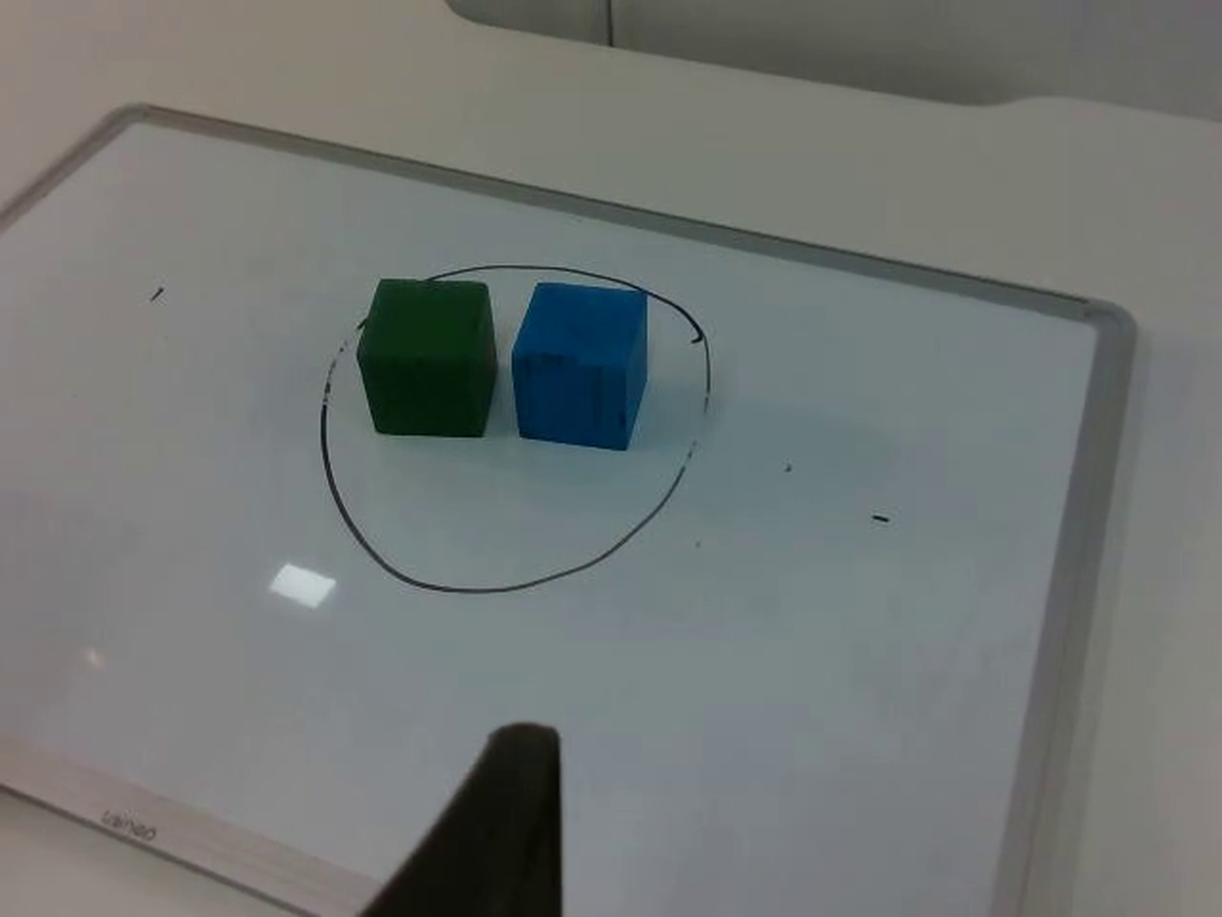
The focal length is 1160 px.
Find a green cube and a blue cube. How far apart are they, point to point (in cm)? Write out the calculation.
Green cube: at (426, 354), depth ~ 47.5 cm
Blue cube: at (583, 339), depth ~ 47.5 cm
Offset in the image plane ~ 6.4 cm
Depth offset = 47.5 - 47.5 = 0.0 cm
Distance = sqrt(offset in the image plane**2 + depth offset**2) = sqrt(6.4**2 + 0.0**2) = 6.4 cm
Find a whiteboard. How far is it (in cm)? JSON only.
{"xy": [799, 688], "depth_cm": 42.2}
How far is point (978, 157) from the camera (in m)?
0.656
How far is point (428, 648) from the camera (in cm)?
43.8
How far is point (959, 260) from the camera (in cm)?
59.4
